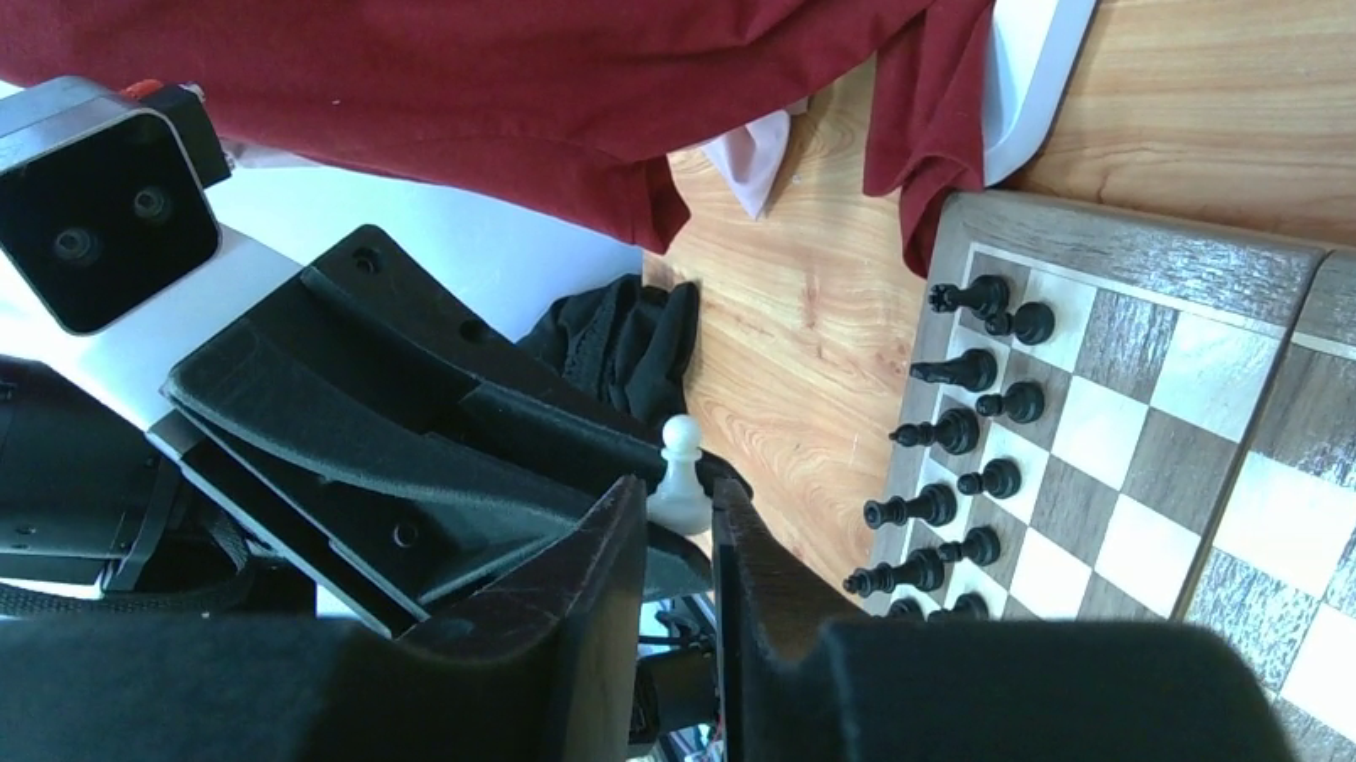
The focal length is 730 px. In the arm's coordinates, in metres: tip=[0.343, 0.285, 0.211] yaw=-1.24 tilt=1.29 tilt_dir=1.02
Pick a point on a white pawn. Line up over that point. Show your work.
White pawn: at (677, 506)
Going straight down, the gripper lands at: (1188, 460)
Error right in the image ≈ -0.003 m
Error up in the image ≈ -0.003 m
Image right, in the arm's axes = (cos(yaw), sin(yaw)) = (cos(-1.24), sin(-1.24)) = (0.325, -0.946)
Image up, in the arm's axes = (-sin(yaw), cos(yaw)) = (0.946, 0.325)
Move = error right × image right + error up × image up = -0.003 × (0.325, -0.946) + (-0.003) × (0.946, 0.325) = (-0.004, 0.002) m
New position = tip + move = (0.343, 0.285) + (-0.004, 0.002) = (0.339, 0.287) m
Length of the move = √((-0.004)² + 0.002²) = 0.004 m
Lined up to begin with (within 0.02 m)? 0.004 < 0.02, so yes
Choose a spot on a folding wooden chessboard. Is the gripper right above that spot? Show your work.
Folding wooden chessboard: at (1218, 506)
Going straight down, the gripper lands at: (1188, 460)
Error right in the image ≈ 0.008 m
Error up in the image ≈ -0.012 m
Image right, in the arm's axes = (cos(yaw), sin(yaw)) = (cos(-1.24), sin(-1.24)) = (0.325, -0.946)
Image up, in the arm's axes = (-sin(yaw), cos(yaw)) = (0.946, 0.325)
Move = error right × image right + error up × image up = 0.008 × (0.325, -0.946) + (-0.012) × (0.946, 0.325) = (-0.009, -0.011) m
New position = tip + move = (0.343, 0.285) + (-0.009, -0.011) = (0.334, 0.274) m
Length of the move = √((-0.009)² + (-0.011)²) = 0.014 m
Lined up (within 0.02 m)? 0.014 < 0.02, so yes
